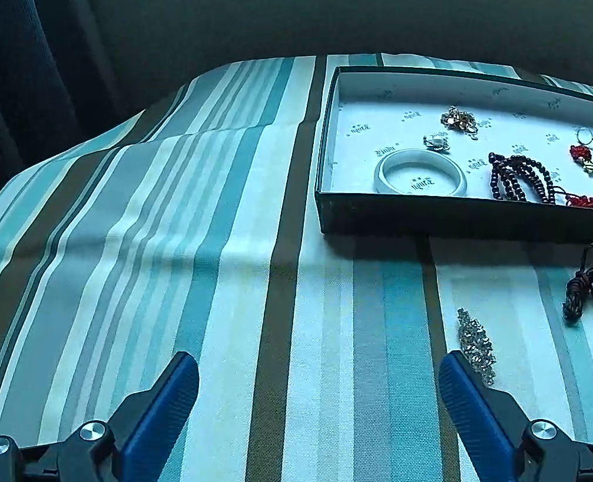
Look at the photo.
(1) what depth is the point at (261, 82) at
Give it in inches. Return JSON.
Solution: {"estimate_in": 18.3}
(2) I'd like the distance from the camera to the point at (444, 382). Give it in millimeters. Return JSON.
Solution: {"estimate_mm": 102}
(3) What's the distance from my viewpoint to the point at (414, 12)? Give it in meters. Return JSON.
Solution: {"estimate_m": 0.613}
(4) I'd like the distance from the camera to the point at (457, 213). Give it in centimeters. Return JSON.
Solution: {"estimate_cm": 20.3}
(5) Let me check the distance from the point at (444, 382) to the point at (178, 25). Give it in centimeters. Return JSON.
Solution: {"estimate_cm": 84.1}
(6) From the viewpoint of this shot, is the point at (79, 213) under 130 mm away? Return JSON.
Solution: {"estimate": false}
